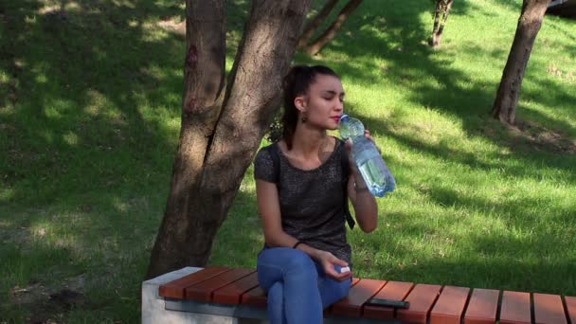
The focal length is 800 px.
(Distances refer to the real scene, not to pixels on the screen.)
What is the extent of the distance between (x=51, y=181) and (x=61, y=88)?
9.52ft

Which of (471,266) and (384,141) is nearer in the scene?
(471,266)

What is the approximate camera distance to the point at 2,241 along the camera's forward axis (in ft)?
26.0

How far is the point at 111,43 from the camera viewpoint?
14.7 metres

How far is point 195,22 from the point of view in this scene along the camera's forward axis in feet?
19.0

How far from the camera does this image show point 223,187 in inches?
216

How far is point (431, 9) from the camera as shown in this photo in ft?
75.7

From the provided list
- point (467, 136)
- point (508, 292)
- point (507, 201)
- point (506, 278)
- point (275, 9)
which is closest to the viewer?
point (508, 292)

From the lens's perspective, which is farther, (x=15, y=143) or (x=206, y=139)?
(x=15, y=143)

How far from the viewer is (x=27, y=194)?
9750 millimetres

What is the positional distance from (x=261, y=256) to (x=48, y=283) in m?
3.33

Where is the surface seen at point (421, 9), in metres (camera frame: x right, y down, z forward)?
(3.86, -4.41, 23.11)

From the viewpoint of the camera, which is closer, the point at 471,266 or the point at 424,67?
the point at 471,266

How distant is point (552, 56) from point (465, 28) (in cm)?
270

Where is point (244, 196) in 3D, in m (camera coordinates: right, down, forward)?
(-0.52, 0.42, 9.67)

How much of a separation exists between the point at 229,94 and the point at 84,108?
7.43 m

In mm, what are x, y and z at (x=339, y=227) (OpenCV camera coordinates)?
(266, 339, 4102)

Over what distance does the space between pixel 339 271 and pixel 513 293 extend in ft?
3.32

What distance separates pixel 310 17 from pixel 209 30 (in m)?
14.9

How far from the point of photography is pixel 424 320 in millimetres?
3740

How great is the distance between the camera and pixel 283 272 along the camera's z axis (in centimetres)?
374

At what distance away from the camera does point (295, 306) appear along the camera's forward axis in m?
3.61

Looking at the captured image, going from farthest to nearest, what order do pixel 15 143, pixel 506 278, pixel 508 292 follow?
1. pixel 15 143
2. pixel 506 278
3. pixel 508 292
